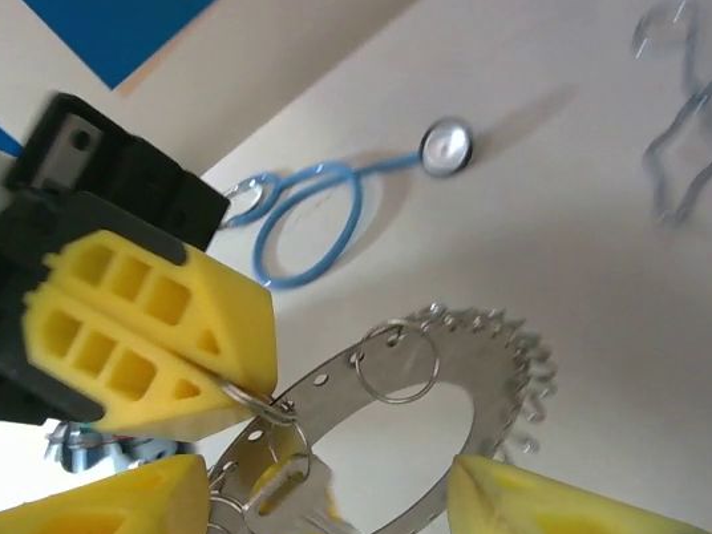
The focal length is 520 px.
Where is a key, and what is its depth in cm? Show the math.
Location: (287, 510)
Opposite edges: (252, 529), (329, 496)
Size in pixels = sqrt((329 - 252)^2 + (529 - 496)^2) = 84 px
Actual size ≈ 2.3 cm
Depth = focal length * actual size / size in pixels = 520 * 2.3 / 84 = 14.2 cm
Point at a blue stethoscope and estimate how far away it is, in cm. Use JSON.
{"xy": [444, 154], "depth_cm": 42.9}
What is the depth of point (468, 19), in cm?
54.0
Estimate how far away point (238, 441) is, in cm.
13.0
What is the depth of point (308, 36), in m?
0.642
